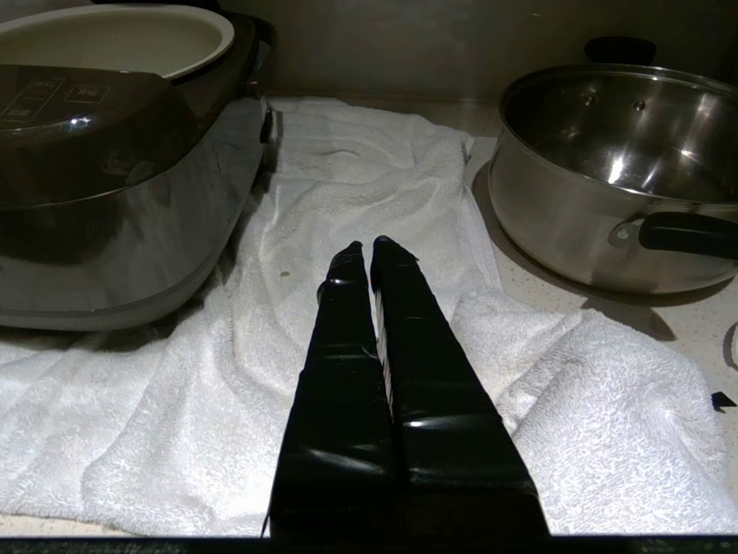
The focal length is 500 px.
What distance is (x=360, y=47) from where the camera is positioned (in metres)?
0.622

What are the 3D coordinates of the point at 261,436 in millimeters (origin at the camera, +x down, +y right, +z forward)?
(105, -71, 321)

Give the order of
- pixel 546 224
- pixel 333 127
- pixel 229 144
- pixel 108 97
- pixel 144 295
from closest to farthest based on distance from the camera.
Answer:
pixel 108 97, pixel 144 295, pixel 229 144, pixel 546 224, pixel 333 127

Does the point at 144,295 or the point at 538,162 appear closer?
the point at 144,295

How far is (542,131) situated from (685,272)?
8.01 inches

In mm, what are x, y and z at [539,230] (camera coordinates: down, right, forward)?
(-40, 144, 438)

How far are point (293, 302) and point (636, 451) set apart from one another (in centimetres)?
25.5

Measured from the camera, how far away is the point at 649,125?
532mm

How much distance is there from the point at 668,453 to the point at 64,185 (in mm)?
354

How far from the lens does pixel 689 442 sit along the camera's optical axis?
290 mm

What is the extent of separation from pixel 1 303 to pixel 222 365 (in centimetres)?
15.3

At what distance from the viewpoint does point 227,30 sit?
425 mm

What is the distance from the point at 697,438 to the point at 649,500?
0.060 metres

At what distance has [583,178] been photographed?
0.379 metres

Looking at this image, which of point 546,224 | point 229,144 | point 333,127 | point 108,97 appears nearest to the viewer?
point 108,97

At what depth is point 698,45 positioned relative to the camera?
0.590m

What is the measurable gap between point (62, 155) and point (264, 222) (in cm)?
22.7

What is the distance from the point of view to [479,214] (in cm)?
51.0

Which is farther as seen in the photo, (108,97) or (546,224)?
(546,224)

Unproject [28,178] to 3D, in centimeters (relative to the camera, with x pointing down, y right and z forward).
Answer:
(-5.3, -18.2, 25.2)

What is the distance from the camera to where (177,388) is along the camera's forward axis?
0.343 metres

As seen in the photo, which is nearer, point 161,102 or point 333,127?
point 161,102

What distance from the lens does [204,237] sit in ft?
1.149
